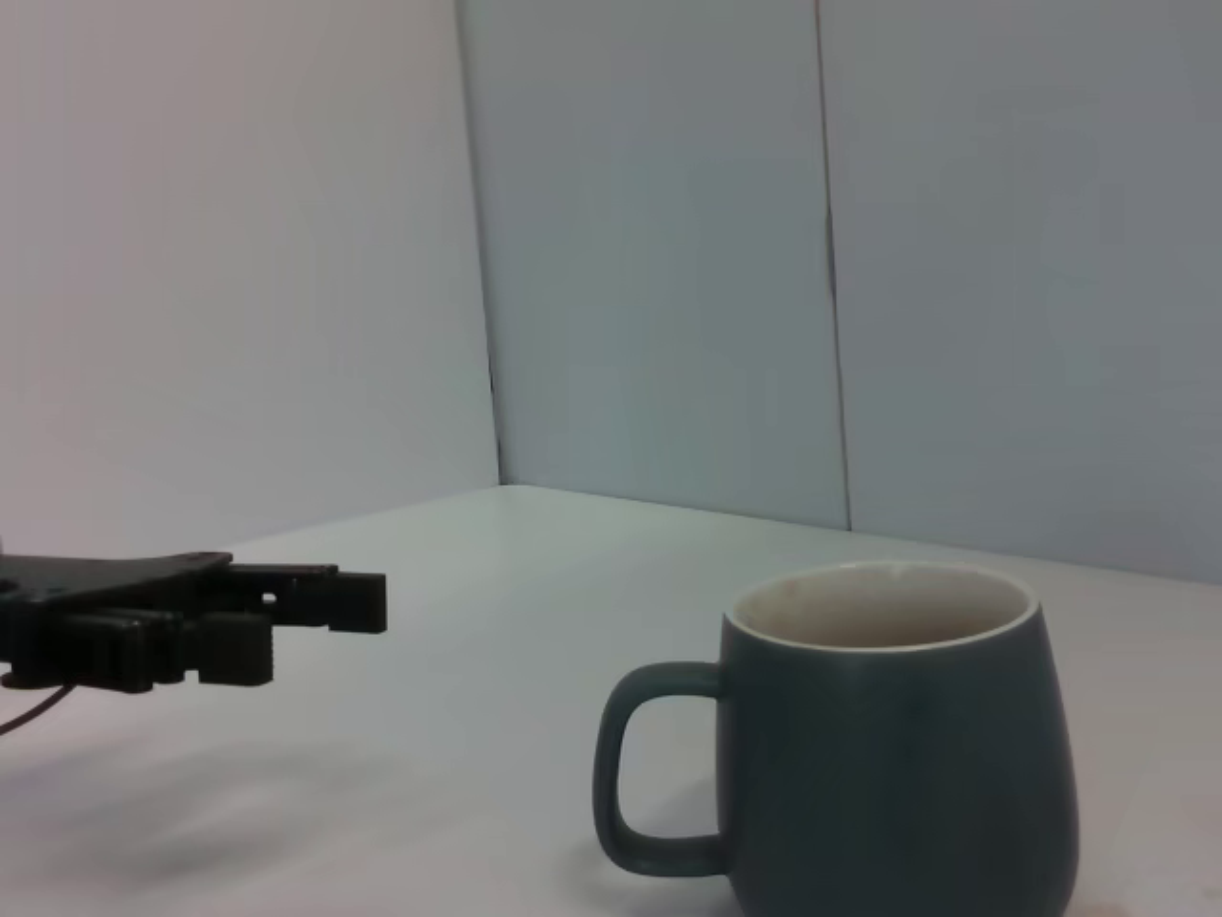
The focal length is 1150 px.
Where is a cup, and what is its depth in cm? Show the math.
Pixel: (898, 747)
Endpoints: (598, 739), (1068, 739)
Size in pixels = 1068 - 598 = 470 px
Actual size ≈ 11.8 cm
Distance = focal length × actual size / size in pixels = 1150 × 11.8 / 470 = 28.9 cm
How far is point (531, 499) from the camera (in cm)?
92.5
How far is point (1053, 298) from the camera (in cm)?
59.1
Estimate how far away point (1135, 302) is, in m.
0.562
